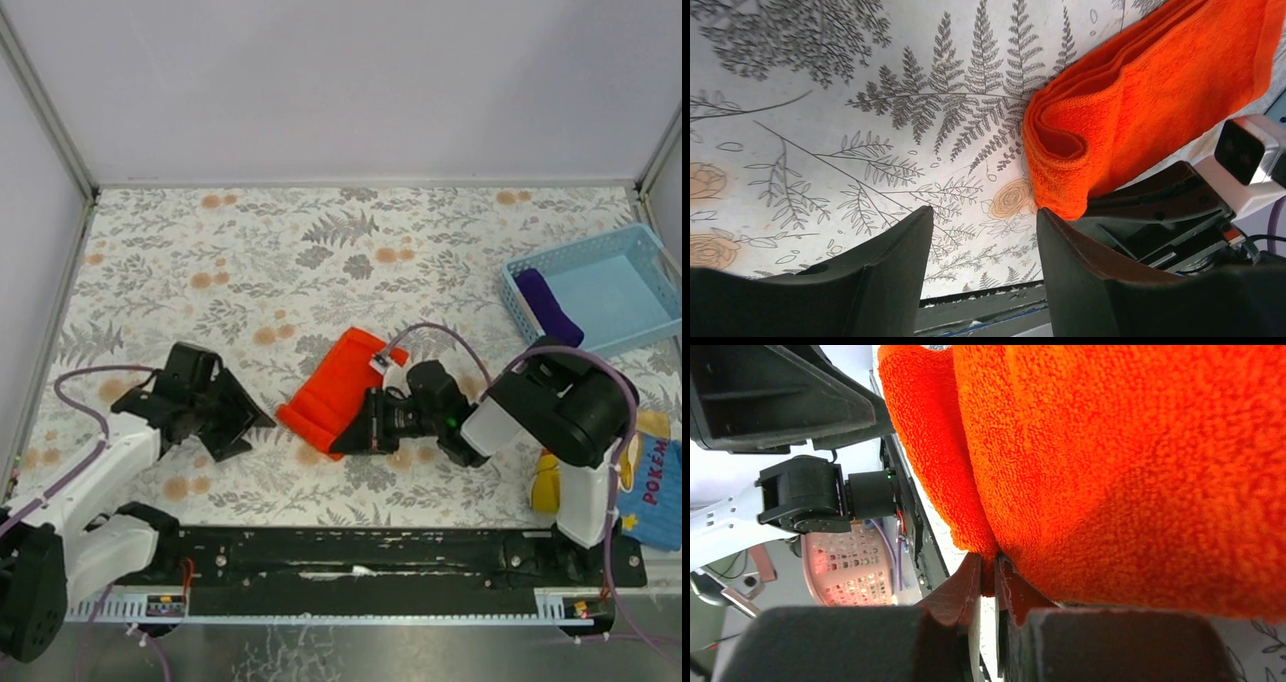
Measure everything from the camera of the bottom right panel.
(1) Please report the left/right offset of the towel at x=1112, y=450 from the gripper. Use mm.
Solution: right: 31 mm
